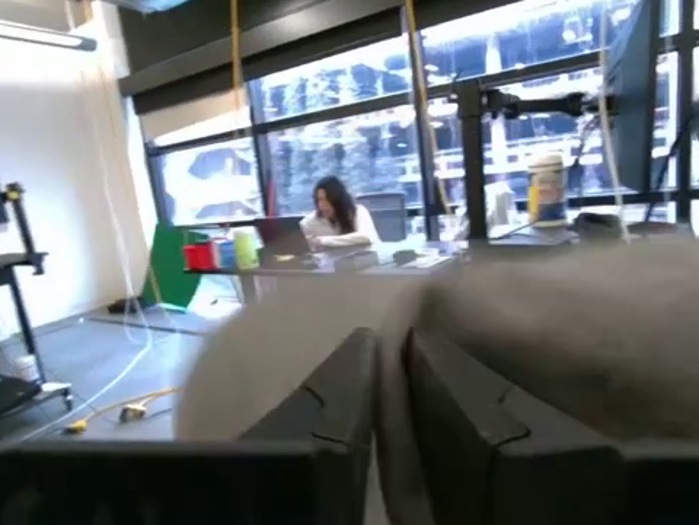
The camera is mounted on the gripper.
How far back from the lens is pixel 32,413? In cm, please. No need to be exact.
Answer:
280 centimetres.
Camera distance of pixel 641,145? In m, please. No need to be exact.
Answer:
0.87 metres.
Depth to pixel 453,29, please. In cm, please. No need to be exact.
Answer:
328 centimetres.
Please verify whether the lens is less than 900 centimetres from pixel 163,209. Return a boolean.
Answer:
True
